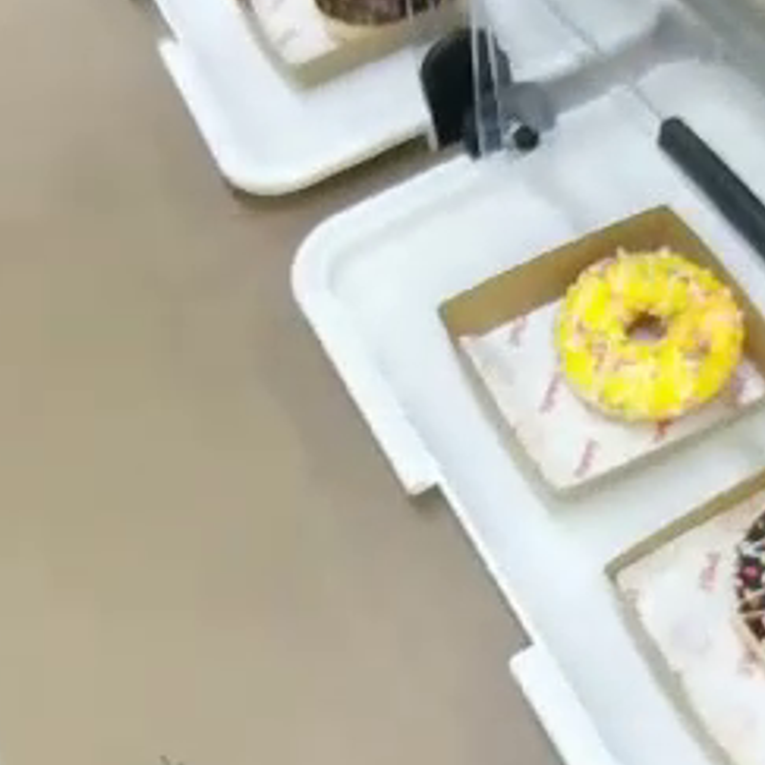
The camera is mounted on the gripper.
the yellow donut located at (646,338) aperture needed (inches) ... 3.7
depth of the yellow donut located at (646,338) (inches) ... 22.7
